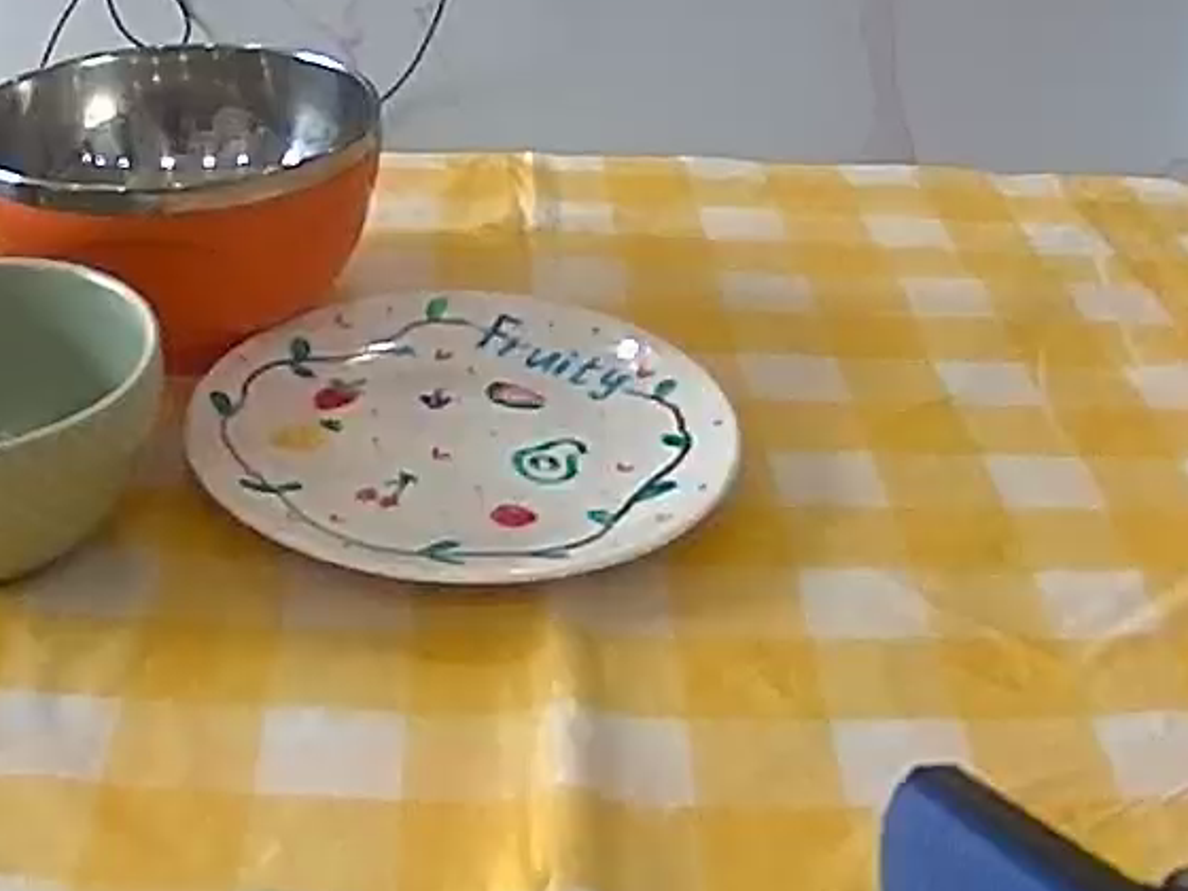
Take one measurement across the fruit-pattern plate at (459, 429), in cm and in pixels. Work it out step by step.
True size ≈ 14.8 cm
Edge pixels: (185, 440), (741, 440)
Size in pixels = 741 − 185 = 556 px
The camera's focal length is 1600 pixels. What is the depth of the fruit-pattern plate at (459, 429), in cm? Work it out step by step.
Depth = focal length × true size / size in pixels = 1600 × 14.8 / 556 = 42.6 cm
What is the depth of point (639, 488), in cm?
40.6
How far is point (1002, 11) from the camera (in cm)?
157.0
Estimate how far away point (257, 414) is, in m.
0.438
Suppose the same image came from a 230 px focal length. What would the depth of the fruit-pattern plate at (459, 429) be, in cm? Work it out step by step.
Depth = focal length × true size / size in pixels = 230 × 14.8 / 556 = 6.1 cm
